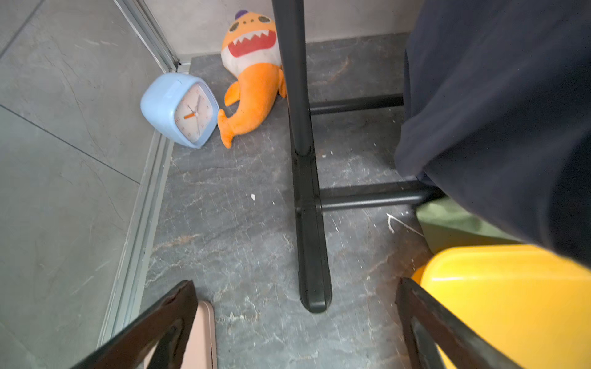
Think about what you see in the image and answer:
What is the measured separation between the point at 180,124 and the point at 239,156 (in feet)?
0.316

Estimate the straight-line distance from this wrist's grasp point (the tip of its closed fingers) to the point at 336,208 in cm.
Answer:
19.2

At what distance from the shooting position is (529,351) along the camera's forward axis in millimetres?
222

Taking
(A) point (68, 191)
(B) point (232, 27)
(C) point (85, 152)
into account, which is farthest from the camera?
(B) point (232, 27)

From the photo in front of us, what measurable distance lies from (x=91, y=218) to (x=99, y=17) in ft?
1.025

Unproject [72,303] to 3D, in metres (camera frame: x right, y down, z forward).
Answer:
(-0.290, 0.156, 0.270)

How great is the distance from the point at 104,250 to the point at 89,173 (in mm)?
110

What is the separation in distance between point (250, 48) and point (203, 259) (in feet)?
1.025

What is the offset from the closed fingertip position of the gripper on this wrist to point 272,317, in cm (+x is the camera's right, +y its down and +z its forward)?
(-2.8, 11.3, 16.1)

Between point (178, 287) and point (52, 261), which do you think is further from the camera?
point (52, 261)

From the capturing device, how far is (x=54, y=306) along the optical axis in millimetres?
252

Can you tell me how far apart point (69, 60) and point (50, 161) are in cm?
14.2

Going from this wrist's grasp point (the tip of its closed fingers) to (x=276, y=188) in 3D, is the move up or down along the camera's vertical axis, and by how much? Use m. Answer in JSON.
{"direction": "up", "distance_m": 0.032}

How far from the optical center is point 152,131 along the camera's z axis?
42.0 cm

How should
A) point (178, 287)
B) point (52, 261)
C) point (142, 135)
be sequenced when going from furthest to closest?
point (142, 135) → point (52, 261) → point (178, 287)

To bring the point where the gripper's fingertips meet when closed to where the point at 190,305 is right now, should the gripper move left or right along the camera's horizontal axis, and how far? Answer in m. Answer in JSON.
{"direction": "left", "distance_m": 0.047}

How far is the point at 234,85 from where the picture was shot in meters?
0.364

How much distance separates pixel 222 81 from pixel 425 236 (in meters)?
0.437

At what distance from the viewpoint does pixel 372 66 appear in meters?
0.411

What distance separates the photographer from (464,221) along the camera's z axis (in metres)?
0.238

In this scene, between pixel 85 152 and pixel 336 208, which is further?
pixel 85 152

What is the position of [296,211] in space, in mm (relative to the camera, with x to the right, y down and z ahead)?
(2, 42, 268)

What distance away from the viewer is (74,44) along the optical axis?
0.990 feet

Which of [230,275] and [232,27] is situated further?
[232,27]

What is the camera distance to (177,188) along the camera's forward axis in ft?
1.110

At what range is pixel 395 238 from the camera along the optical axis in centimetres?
28.0

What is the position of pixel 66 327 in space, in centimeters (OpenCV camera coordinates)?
(-28.9, 18.0, 26.2)
